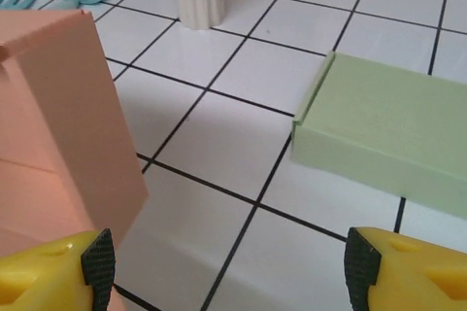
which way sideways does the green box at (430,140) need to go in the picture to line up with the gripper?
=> left
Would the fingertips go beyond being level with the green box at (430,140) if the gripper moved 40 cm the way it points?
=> yes
